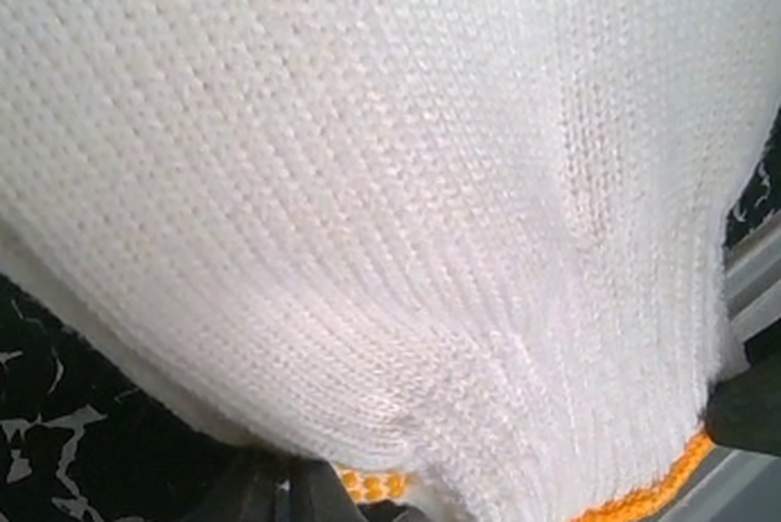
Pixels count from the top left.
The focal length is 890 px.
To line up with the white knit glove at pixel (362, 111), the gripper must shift right.
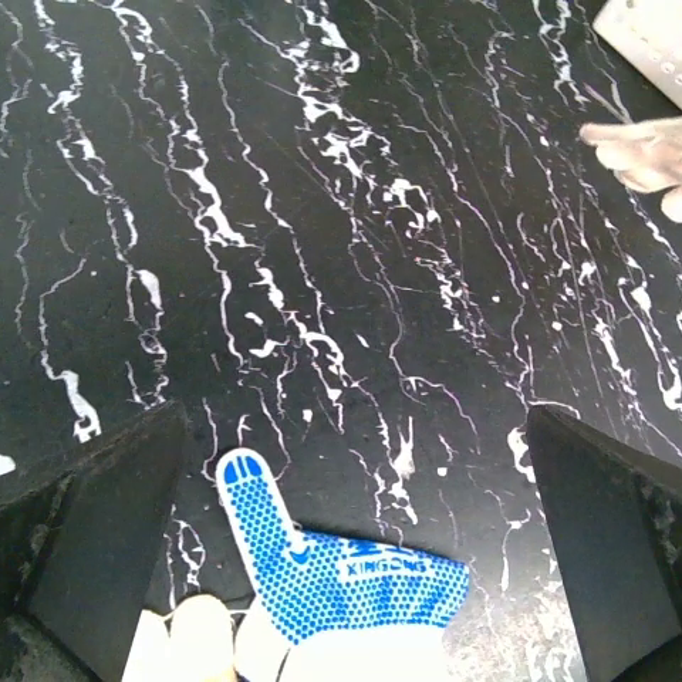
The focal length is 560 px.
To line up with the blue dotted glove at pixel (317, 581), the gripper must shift left.
